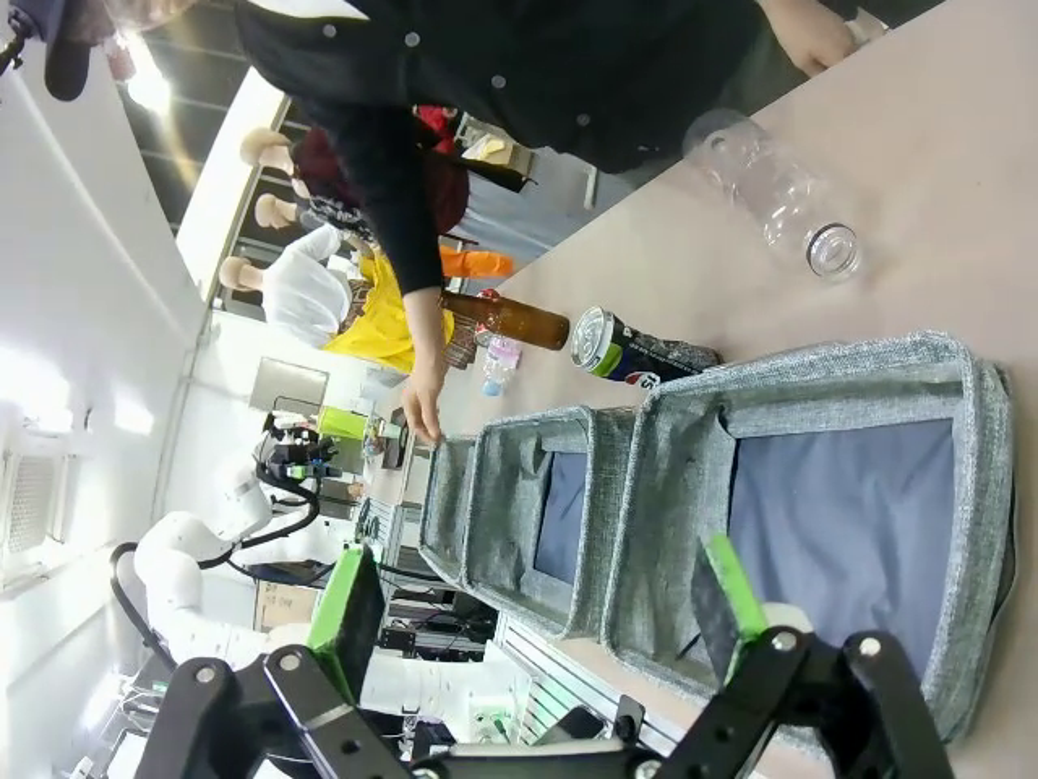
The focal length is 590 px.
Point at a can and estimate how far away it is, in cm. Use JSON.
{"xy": [610, 349], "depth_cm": 47.0}
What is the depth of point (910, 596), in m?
0.28
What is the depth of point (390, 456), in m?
2.53
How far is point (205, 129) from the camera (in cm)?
441.5
